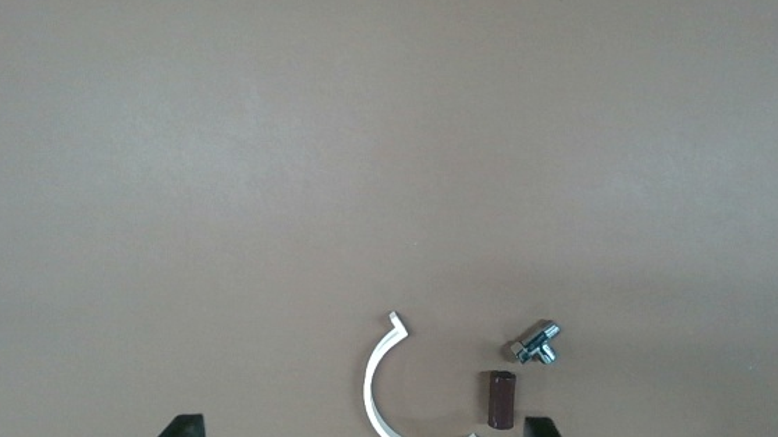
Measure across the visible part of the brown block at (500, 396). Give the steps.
Physical size ~ 6.5 cm
Opposite edges: (500, 372), (500, 429)
Apparent size = 429 - 372 = 57 px
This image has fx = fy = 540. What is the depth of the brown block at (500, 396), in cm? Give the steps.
Distance = focal length * physical size / apparent size = 540 * 6.5 / 57 = 61.6 cm
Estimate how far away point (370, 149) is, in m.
0.608
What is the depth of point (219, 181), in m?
0.606
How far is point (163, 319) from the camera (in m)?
0.617
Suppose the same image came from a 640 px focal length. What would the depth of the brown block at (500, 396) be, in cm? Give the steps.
Distance = focal length * physical size / apparent size = 640 * 6.5 / 57 = 73.0 cm
